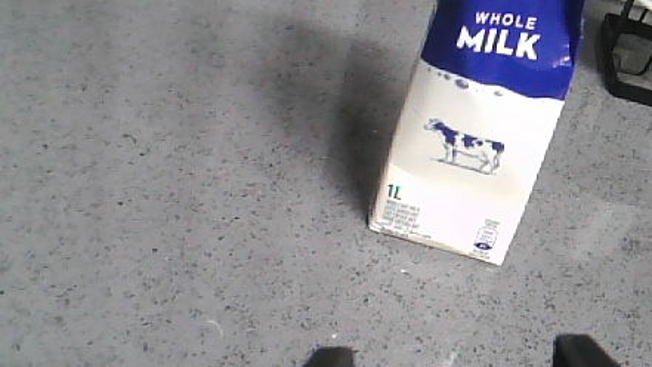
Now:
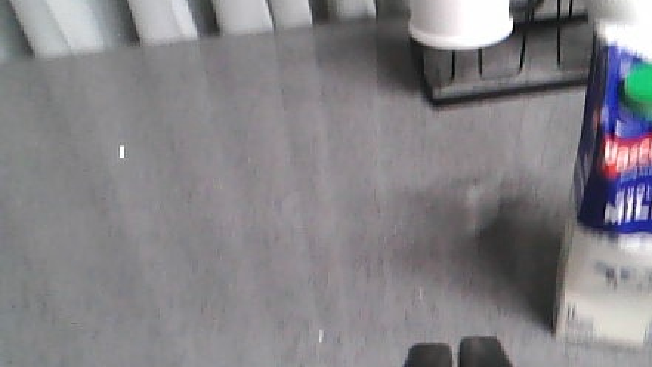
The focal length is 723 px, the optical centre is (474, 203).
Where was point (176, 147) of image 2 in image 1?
[319, 8]
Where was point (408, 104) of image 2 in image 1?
[585, 75]
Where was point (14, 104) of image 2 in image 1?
out of view
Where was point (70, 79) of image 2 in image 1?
out of view
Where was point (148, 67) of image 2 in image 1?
out of view
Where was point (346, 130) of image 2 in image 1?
hidden
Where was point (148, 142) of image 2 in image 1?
out of view
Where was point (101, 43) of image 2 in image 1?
out of view
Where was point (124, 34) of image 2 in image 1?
out of view
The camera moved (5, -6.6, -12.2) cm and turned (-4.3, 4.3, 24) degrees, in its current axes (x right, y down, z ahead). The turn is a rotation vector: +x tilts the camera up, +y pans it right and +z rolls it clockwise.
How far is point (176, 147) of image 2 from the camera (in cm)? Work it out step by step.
Same point in image 1: (319, 8)
Lens distortion: small
Without the rotation = (319, 8) rotated by (4.3, -4.3, -24) degrees = (178, 41)
Disparity in y = 41 - 147 = -106 px
Pixels from centre = 41 - 203 = -162 px
Depth = (focal length * move down - pixels from centre * move ahead) / disparity = (723 * (-6.6) - (-162) * (-12.2)) / (-106) = (-4771.8 - 1976.4) / (-106) = -6748.2 / (-106) = 63.7 cm
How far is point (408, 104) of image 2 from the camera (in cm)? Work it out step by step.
Same point in image 1: (585, 75)
Lens distortion: small
Without the rotation = (585, 75) rotated by (4.3, -4.3, -24) degrees = (460, -3)
Disparity in y = -3 - 104 = -107 px
Pixels from centre = -3 - 203 = -206 px
Depth = (focal length * move down - pixels from centre * move ahead) / disparity = (723 * (-6.6) - (-206) * (-12.2)) / (-107) = (-4771.8 - 2513.2) / (-107) = -7285 / (-107) = 68.1 cm
